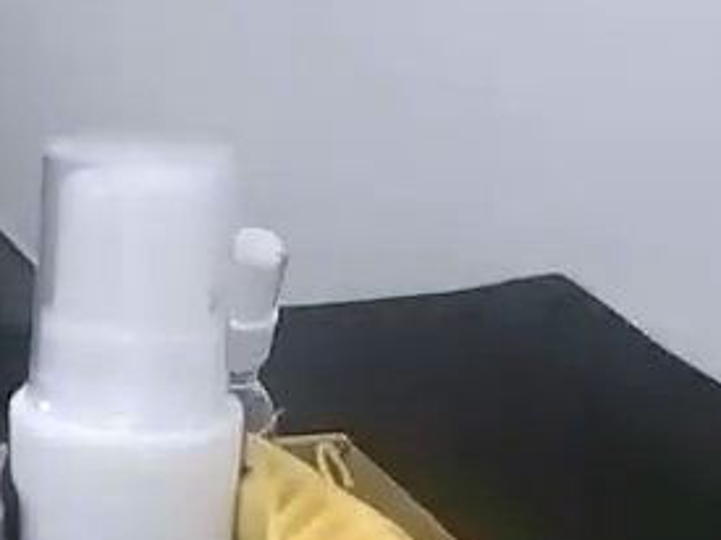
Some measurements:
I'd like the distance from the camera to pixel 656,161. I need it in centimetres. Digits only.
71.0
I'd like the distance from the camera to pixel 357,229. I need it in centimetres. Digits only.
86.9
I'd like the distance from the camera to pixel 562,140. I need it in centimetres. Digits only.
75.0
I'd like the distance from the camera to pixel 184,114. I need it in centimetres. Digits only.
99.4
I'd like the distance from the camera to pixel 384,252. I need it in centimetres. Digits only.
85.3
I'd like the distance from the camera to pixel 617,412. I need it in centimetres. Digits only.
69.0
